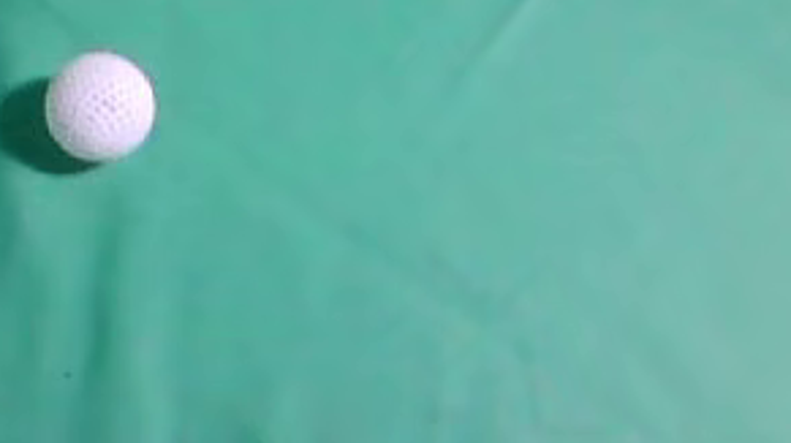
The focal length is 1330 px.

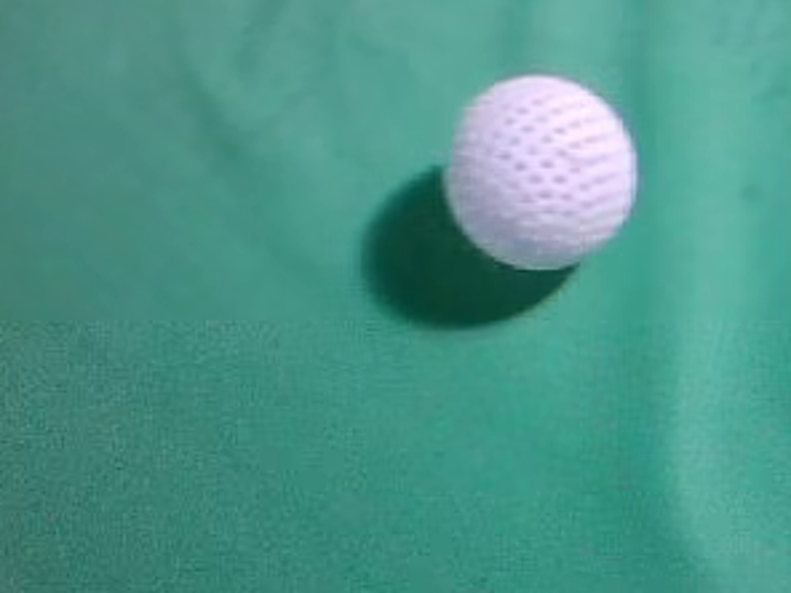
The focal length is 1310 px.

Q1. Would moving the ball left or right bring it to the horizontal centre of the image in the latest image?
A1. left

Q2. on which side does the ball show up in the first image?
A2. left

